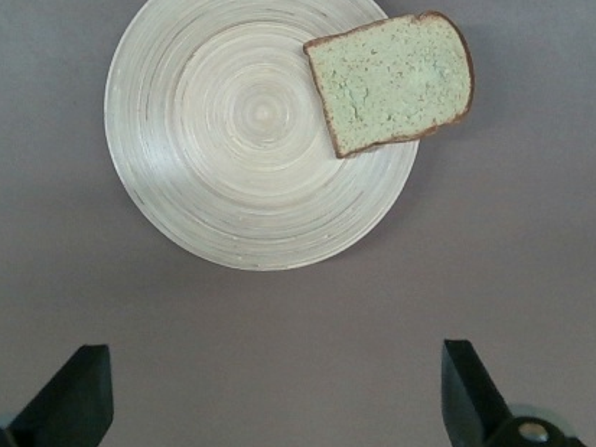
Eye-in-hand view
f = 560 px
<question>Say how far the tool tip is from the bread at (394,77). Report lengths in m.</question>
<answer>~0.367 m</answer>
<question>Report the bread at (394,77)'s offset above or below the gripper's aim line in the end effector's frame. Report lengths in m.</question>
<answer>up 0.090 m</answer>
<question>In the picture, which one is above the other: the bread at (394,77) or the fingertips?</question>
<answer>the bread at (394,77)</answer>
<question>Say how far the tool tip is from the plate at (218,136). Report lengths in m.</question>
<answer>~0.416 m</answer>
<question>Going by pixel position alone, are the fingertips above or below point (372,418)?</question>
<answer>above</answer>
